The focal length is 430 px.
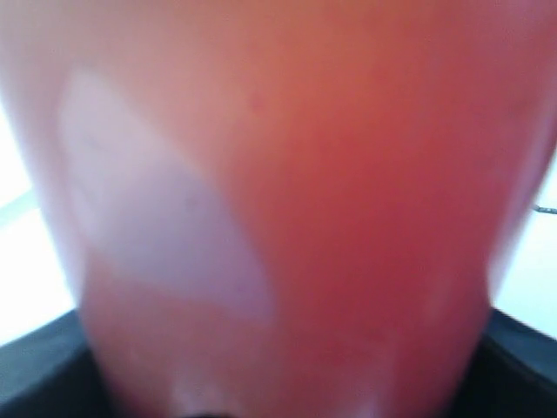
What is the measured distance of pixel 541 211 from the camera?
1.112ft

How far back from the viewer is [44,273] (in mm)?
270

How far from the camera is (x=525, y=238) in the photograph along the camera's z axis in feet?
1.044

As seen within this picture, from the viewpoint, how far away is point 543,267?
30.0cm

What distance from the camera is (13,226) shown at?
29.3 cm

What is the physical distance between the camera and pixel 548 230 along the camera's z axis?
32.5cm

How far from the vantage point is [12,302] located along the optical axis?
0.837 ft

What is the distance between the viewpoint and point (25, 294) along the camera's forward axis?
25.9 cm
